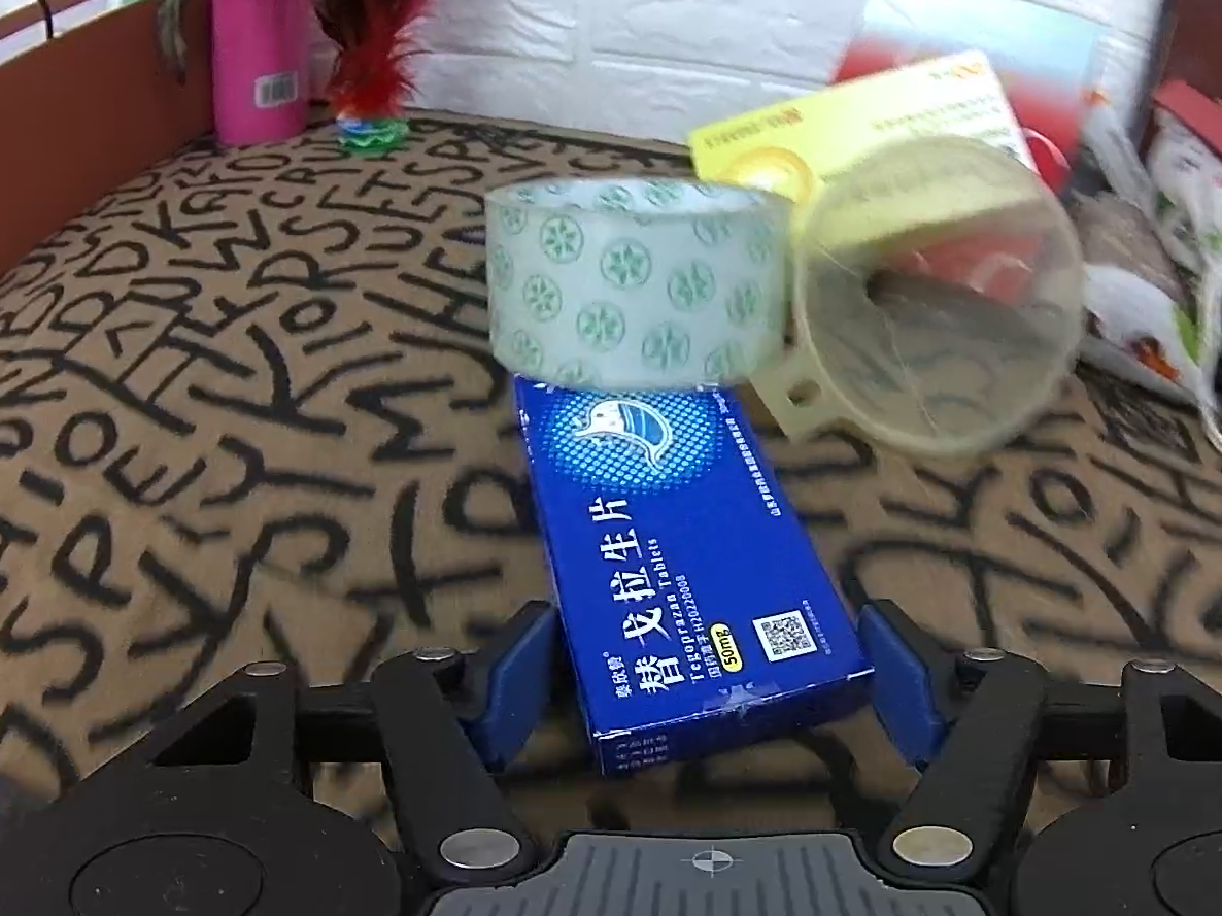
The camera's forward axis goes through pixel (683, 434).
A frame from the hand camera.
What is the position of the pink bottle in meters, measured from the camera along the axes x right, y up, z forward?
[-0.255, 0.247, 0.335]
